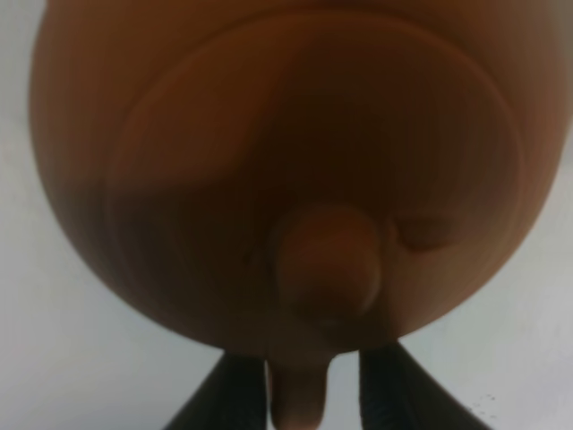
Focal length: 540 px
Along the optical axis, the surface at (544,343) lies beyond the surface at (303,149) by 9.7 cm.
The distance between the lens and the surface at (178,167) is 7.7 cm.
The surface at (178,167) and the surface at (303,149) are 1.8 cm apart.
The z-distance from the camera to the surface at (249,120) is 7.4 cm.
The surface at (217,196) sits 7.8 cm from the camera.
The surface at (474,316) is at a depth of 16.8 cm.
